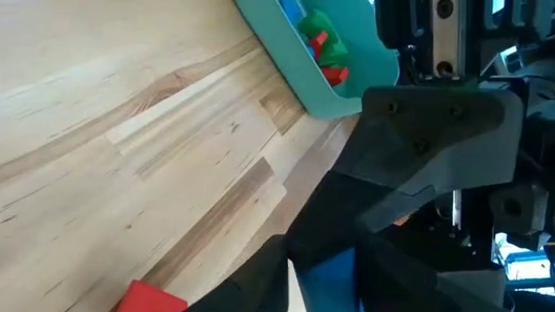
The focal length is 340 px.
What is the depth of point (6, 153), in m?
0.183
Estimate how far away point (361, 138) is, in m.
0.124
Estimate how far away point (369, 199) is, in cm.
10.4
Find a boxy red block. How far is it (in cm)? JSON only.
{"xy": [148, 303], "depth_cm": 19.8}
